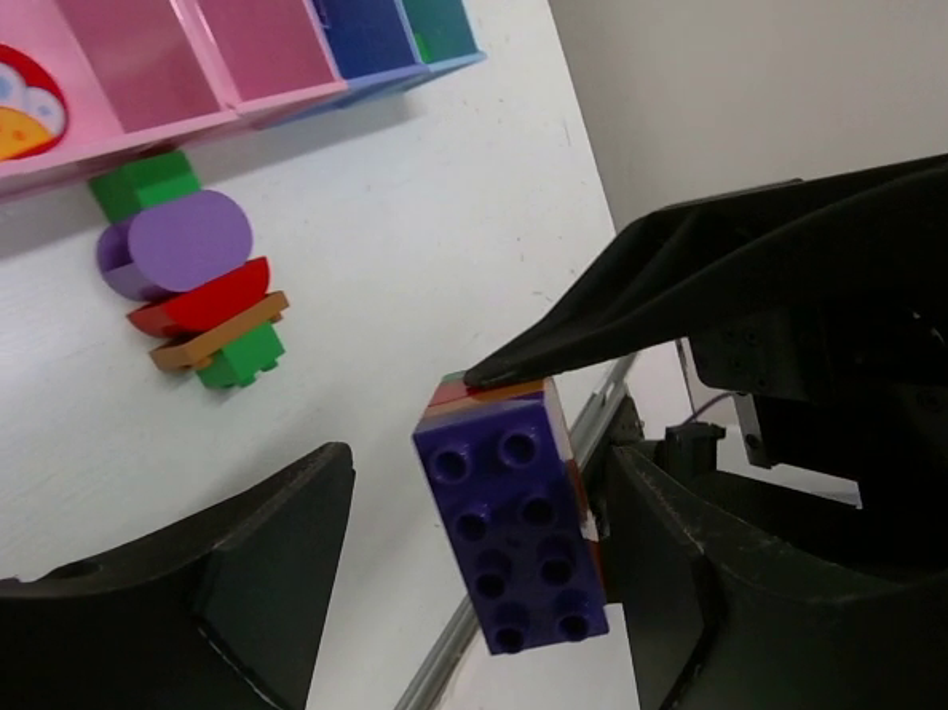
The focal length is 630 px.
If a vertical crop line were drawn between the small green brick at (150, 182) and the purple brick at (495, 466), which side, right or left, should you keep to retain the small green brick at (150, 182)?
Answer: Left
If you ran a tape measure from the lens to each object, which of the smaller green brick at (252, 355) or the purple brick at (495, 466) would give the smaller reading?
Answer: The purple brick
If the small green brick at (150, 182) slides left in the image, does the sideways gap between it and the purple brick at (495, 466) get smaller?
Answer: No
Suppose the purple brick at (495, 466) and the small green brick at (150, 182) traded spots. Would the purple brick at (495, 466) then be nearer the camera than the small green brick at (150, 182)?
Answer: No
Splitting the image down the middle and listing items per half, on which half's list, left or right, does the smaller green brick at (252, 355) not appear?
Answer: Right
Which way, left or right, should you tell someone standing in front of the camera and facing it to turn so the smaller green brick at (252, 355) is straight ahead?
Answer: Right
